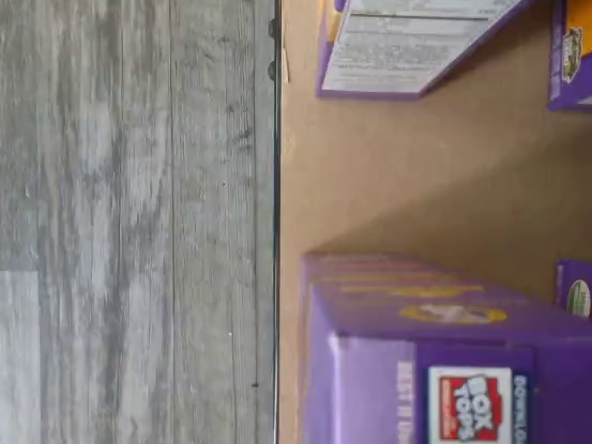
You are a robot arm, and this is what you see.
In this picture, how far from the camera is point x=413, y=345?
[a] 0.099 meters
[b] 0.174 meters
a
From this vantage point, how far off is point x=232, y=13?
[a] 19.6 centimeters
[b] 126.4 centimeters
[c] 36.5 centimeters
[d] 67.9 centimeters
c
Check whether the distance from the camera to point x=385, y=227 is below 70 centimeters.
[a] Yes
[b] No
a
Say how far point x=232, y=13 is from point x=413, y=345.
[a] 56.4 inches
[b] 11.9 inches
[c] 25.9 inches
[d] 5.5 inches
b
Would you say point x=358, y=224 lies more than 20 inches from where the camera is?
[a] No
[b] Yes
a
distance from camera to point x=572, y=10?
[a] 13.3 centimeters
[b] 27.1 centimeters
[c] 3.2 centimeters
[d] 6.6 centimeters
b
